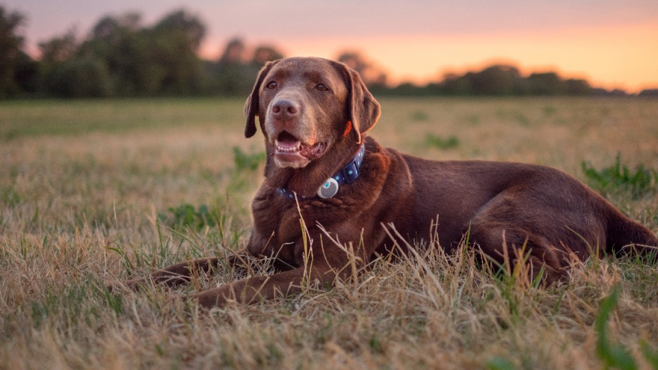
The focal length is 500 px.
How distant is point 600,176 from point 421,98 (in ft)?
188

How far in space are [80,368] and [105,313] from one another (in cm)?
52

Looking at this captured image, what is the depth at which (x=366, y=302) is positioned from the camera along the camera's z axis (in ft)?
8.76

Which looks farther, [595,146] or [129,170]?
[595,146]

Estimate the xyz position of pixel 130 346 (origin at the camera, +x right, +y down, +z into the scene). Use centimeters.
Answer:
(-85, 69, 215)

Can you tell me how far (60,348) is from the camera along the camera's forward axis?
2188 millimetres

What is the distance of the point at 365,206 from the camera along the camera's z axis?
330 centimetres

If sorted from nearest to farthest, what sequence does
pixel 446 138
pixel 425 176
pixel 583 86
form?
pixel 425 176
pixel 446 138
pixel 583 86

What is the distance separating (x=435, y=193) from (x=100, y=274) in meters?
2.31

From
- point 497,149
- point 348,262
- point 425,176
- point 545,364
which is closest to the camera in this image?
point 545,364

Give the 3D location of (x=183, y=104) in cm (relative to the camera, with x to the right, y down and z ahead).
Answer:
(-1088, -599, 3775)

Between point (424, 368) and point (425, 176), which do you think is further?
point (425, 176)

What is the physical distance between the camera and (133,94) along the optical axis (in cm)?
5028

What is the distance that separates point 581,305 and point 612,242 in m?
1.10

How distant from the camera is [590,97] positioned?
55.3 m

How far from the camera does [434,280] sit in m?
2.65

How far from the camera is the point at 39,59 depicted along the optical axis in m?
36.4

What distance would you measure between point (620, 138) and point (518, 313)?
10373mm

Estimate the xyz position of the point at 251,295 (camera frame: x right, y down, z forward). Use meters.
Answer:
(-0.42, 0.61, 2.77)

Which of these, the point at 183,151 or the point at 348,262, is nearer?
the point at 348,262

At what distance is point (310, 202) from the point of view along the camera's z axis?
329 centimetres

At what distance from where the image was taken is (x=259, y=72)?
3861 mm

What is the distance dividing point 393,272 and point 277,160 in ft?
3.30
